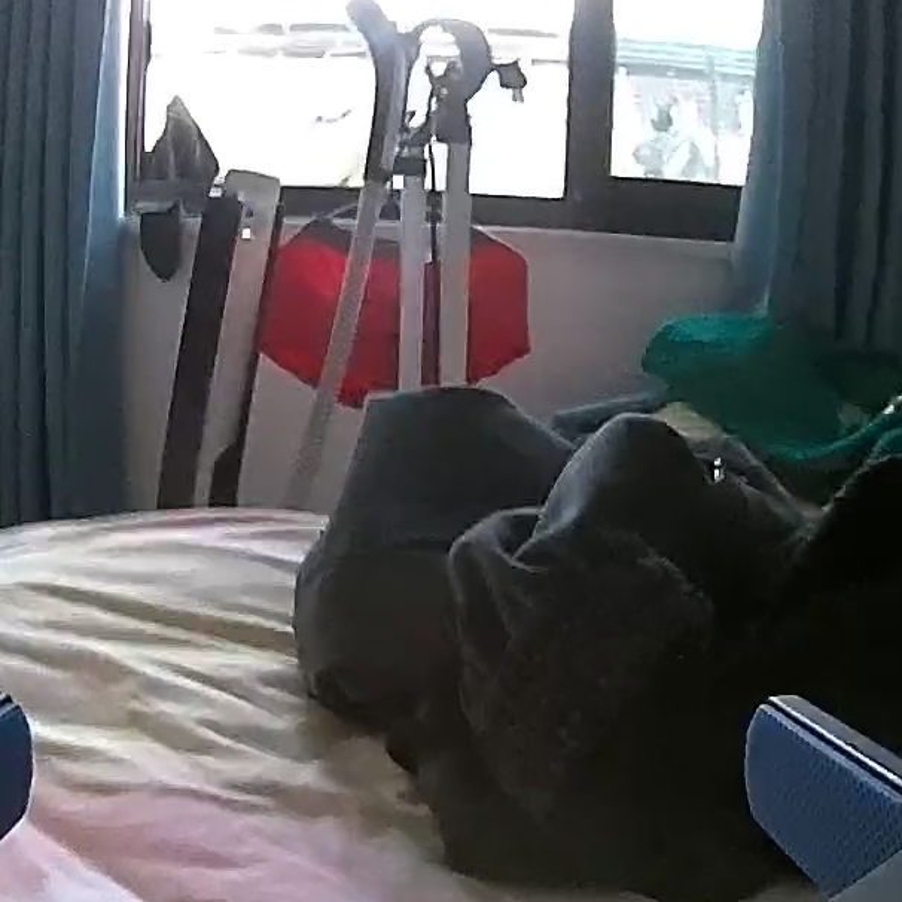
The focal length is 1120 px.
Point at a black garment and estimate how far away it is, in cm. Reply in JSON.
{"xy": [567, 661], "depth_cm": 43.6}
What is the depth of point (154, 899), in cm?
42.5
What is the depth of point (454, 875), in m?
0.469
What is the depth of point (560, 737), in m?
0.437
